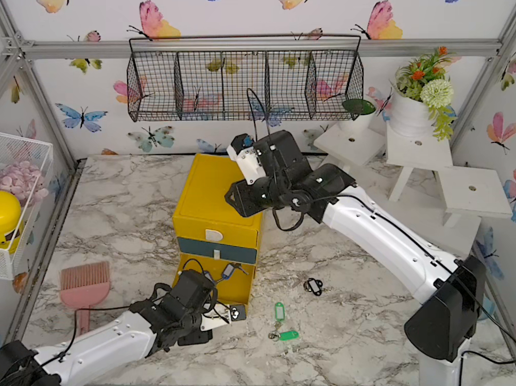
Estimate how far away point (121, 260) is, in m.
1.014
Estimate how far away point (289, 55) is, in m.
0.949
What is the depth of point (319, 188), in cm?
57.0
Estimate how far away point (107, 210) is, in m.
1.121
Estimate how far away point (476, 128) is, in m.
1.101
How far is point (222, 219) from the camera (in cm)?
82.3
